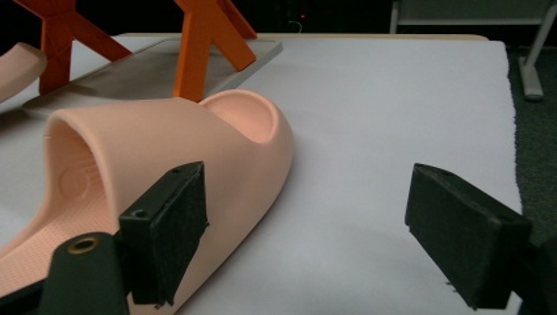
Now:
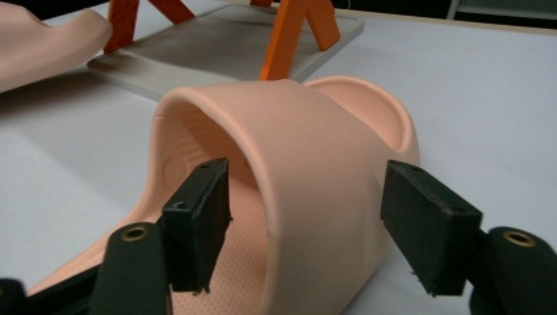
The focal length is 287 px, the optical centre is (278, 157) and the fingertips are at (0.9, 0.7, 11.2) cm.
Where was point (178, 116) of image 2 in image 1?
[66, 135]
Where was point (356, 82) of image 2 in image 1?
[244, 93]
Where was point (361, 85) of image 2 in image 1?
[248, 96]
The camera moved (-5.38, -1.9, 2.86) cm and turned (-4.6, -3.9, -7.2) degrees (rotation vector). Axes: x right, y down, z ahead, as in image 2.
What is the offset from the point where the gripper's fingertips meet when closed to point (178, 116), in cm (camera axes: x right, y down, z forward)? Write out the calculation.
Match in image 1: (66, 135)
Lens distortion: small
Without the rotation = (66, 135) rotated by (4.6, 3.9, 7.2) degrees = (98, 89)
Shift in x = 98 − 178 = -80 px
Pixels from centre = 98 − 278 = -180 px
Depth = (focal length × move right − pixels from centre × move ahead) ÷ shift = (287 × (-5.38) − (-180) × 2.86) ÷ (-80) = (-1544.06 − (-514.8)) ÷ (-80) = -1029.26 ÷ (-80) = 12.9 cm
Right of the camera = (x − centre x) × depth ÷ focal length = (178 − 278) × 12.9 ÷ 287 = -4.5 cm
Down from the camera = (y − centre y) × depth ÷ focal length = (116 − 157) × 12.9 ÷ 287 = -1.8 cm
Offset = (right, down, depth) − fingertips = (-4.5, -1.8, 12.9) − (0.9, 0.7, 11.2) = (-5.4, -2.5, 1.7) cm
Would the fingertips close on that exact spot? no
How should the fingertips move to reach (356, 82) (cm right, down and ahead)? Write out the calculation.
Match in image 1: (244, 93)
Lens distortion: small
Without the rotation = (244, 93) rotated by (4.6, 3.9, 7.2) degrees = (273, 66)
Shift in x = 273 − 356 = -83 px
Pixels from centre = 273 − 278 = -5 px
Depth = (focal length × move right − pixels from centre × move ahead) ÷ shift = (287 × (-5.38) − (-5) × 2.86) ÷ (-83) = (-1544.06 − (-14.3)) ÷ (-83) = -1529.76 ÷ (-83) = 18.4 cm
Right of the camera = (x − centre x) × depth ÷ focal length = (356 − 278) × 18.4 ÷ 287 = 5.0 cm
Down from the camera = (y − centre y) × depth ÷ focal length = (82 − 157) × 18.4 ÷ 287 = -4.8 cm
Offset = (right, down, depth) − fingertips = (5.0, -4.8, 18.4) − (0.9, 0.7, 11.2) = (4.1, -5.5, 7.2) cm
Would the fingertips close on that exact spot? no
